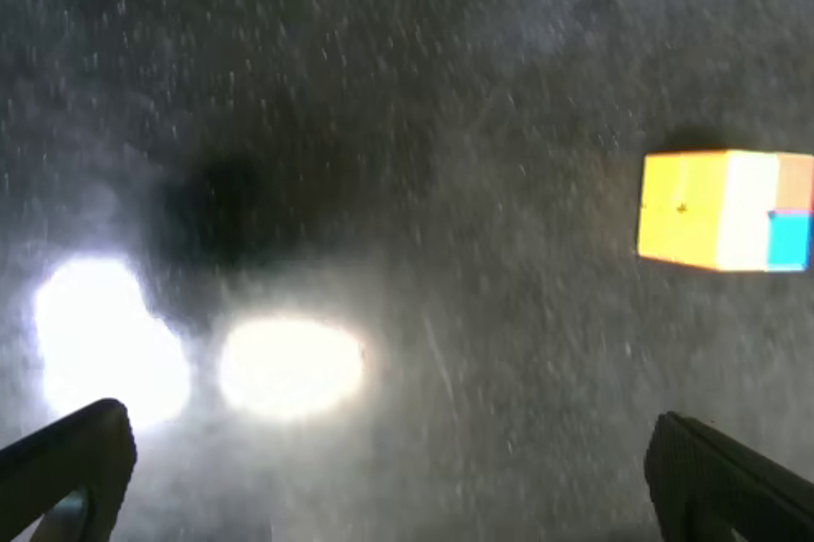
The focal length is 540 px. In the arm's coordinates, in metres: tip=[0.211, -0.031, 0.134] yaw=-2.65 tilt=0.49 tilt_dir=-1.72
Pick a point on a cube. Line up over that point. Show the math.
Cube: pixel (726, 209)
Where the gripper would land: (298, 288)
Gap right in the image: about 0.172 m
Gap up in the image: about 0.036 m
Image right, in the arm's axes = (cos(yaw), sin(yaw)) = (cos(-2.65), sin(-2.65)) = (-0.882, -0.472)
Image up, in the arm's axes = (-sin(yaw), cos(yaw)) = (0.472, -0.882)
Move = gap right * image right + gap up * image up = 0.172 * (-0.882, -0.472) + 0.036 * (0.472, -0.882) = (-0.135, -0.113) m
New position = tip + move = (0.211, -0.031) + (-0.135, -0.113) = (0.076, -0.144) m
Length of the move = sqrt((-0.135)^2 + (-0.113)^2) = 0.176 m
Lined up already (within 0.02 m)? 0.176 >= 0.02, so no
